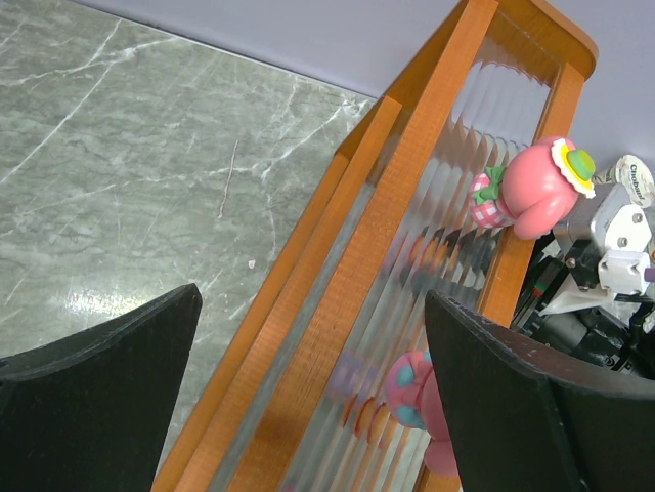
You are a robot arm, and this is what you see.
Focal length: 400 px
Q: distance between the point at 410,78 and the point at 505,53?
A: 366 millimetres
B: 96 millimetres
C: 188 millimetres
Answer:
B
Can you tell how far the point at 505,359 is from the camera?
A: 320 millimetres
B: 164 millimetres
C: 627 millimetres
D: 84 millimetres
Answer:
D
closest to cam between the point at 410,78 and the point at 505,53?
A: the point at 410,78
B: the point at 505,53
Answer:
B
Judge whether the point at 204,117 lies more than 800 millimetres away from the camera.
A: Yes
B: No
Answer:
B
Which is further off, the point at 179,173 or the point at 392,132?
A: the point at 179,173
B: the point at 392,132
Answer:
A
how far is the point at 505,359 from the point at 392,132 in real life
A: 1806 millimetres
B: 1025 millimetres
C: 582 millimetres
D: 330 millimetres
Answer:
D
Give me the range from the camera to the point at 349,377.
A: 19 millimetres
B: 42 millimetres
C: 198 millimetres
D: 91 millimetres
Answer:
C
